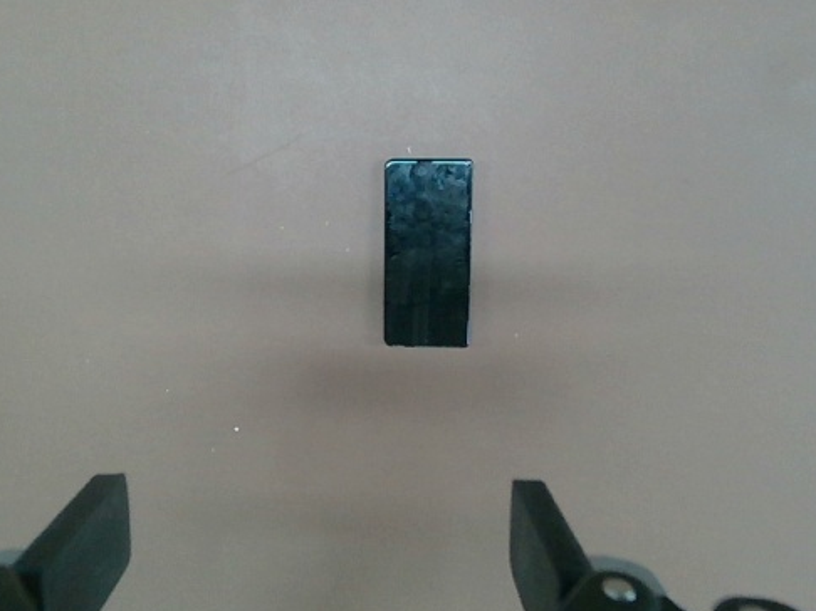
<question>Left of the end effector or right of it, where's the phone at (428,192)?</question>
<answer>Right.</answer>
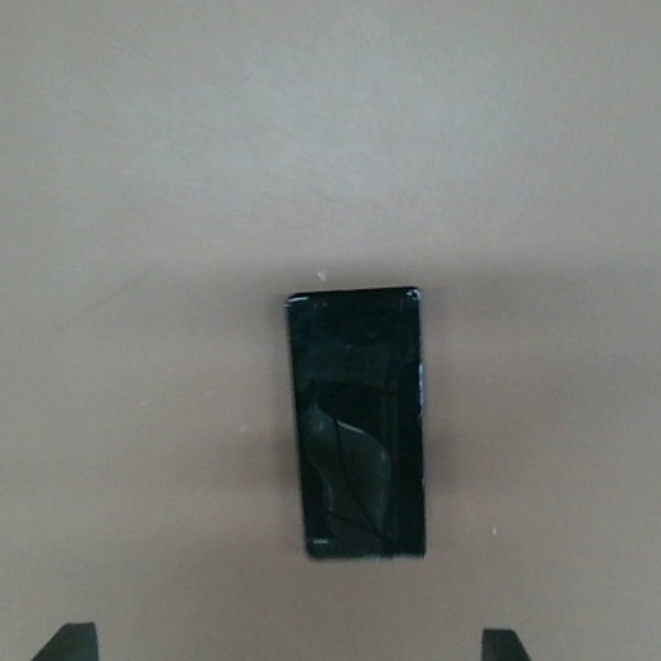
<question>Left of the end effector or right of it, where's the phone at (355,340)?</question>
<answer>Right.</answer>
